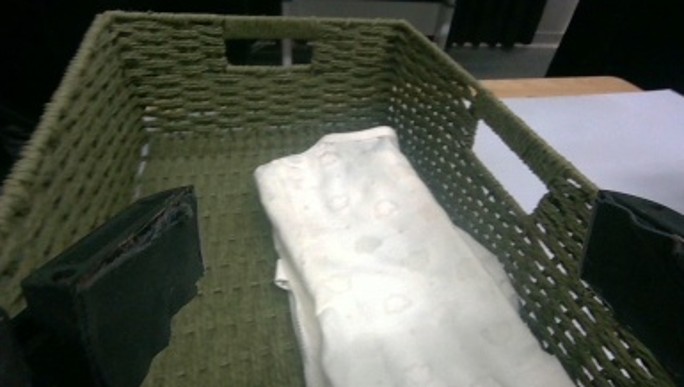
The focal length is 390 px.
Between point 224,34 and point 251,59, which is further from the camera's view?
point 251,59

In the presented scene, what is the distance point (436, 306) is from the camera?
0.24m

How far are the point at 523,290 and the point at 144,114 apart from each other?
13.67 inches

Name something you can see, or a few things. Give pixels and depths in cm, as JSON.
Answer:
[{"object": "towel", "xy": [379, 242], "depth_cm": 26.8}, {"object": "basket", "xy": [93, 153], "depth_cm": 23.5}]

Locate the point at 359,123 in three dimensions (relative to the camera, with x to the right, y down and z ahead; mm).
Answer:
(20, -78, 427)

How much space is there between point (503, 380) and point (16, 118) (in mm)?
1451

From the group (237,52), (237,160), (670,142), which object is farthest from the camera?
(237,52)

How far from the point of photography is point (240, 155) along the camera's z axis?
0.37m

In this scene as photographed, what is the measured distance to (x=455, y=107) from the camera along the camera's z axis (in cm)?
29.5

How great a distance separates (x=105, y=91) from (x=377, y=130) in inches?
7.92

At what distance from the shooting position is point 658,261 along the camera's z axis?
0.223 feet

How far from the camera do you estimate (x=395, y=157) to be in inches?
11.74

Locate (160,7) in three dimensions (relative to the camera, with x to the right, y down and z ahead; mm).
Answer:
(-748, -768, 1602)

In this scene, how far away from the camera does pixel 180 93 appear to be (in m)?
0.35

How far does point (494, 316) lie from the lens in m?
0.23

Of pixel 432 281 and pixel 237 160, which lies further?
pixel 237 160

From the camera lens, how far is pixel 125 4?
4.220 feet

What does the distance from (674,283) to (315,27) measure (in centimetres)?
33.9
